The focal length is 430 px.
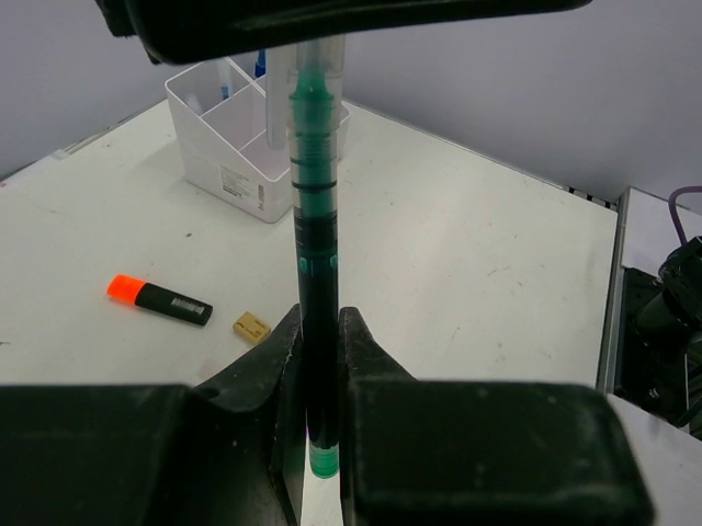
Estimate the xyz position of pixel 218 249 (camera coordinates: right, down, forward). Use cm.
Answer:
(-14.5, -2.1, 50.3)

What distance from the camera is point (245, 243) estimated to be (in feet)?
1.69

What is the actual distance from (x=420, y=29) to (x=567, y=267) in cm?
41.9

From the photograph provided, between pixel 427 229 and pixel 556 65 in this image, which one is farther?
pixel 556 65

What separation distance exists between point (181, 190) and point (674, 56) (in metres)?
0.66

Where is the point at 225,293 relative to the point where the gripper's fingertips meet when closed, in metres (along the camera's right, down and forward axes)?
(-0.122, 0.011, 0.317)

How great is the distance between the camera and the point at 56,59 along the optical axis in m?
0.54

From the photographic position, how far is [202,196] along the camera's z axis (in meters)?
0.55

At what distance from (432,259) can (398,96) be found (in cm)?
35.9

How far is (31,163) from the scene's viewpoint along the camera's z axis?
0.57m

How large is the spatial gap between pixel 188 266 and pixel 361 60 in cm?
48.4

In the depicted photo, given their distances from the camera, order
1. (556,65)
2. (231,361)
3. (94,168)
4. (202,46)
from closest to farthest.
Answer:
(202,46), (231,361), (94,168), (556,65)

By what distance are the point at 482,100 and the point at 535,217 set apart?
22.0cm

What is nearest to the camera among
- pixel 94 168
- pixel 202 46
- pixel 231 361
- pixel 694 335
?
pixel 202 46

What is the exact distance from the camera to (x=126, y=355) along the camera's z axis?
1.337 feet

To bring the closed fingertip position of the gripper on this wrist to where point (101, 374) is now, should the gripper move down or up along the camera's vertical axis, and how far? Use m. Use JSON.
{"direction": "down", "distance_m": 0.082}

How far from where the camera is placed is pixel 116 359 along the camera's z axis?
1.323ft

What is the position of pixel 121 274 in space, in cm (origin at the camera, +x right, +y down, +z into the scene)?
(-24.0, 0.8, 46.3)

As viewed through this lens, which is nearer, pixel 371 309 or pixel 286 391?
pixel 286 391

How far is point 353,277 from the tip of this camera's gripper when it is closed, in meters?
0.36

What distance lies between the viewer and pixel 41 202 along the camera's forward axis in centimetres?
51.0

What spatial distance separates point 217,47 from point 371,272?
454 millimetres

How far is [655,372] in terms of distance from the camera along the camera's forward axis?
0.47 meters

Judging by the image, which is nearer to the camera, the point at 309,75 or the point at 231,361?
the point at 309,75

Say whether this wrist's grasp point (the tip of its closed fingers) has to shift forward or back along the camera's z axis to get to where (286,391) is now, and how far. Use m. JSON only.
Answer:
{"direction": "back", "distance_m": 0.072}

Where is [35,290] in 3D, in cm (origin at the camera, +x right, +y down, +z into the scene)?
(-31.5, 2.4, 43.6)

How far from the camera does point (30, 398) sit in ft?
0.11
